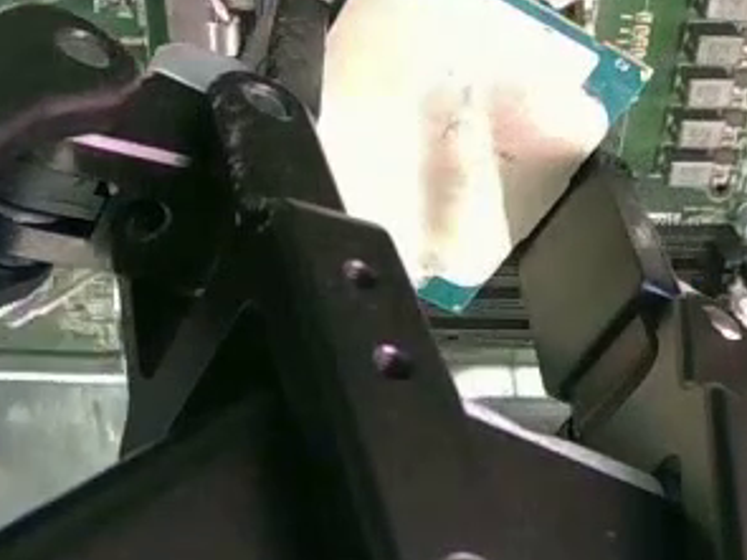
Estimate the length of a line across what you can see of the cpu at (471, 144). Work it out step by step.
Physical size ≈ 4.1 cm
Endpoints: (326, 57), (558, 197)
Size in the image = √((558 − 326)² + (197 − 57)²) = 271 px
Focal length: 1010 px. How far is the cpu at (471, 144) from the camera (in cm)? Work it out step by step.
Distance = focal length × physical size ÷ size in the image = 1010 × 4.1 ÷ 271 = 15.3 cm
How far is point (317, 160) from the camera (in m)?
0.111
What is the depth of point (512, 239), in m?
0.153
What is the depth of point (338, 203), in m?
0.103
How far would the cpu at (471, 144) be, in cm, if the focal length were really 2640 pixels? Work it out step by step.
Distance = focal length × physical size ÷ size in the image = 2640 × 4.1 ÷ 271 = 39.9 cm
